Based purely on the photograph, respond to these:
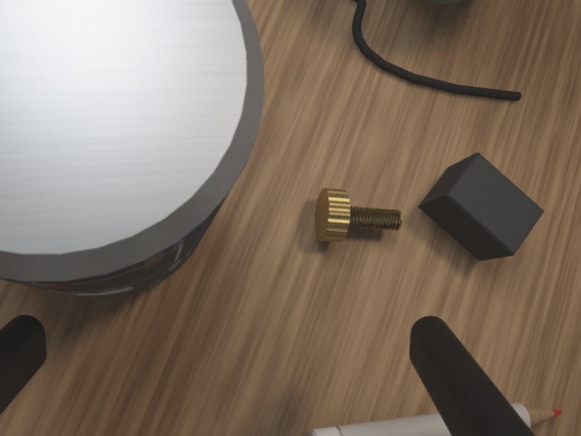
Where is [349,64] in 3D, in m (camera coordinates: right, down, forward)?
(0.024, -0.062, 0.228)

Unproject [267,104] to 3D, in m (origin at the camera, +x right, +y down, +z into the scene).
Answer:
(-0.009, -0.044, 0.217)

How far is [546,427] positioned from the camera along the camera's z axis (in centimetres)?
22.1

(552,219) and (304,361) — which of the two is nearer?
(304,361)

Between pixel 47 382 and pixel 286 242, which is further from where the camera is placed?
pixel 286 242

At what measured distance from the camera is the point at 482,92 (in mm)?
236

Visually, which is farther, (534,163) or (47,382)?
(534,163)

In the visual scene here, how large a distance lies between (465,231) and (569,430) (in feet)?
0.29

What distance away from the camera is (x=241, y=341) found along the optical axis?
20.0 centimetres

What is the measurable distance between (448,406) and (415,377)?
0.10m

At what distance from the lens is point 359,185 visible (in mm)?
220

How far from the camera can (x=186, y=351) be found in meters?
0.20

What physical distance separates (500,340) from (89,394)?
0.503 feet

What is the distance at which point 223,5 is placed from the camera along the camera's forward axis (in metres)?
0.10

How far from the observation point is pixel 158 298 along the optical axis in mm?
196

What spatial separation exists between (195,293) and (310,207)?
54mm

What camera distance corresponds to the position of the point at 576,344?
23.0 centimetres
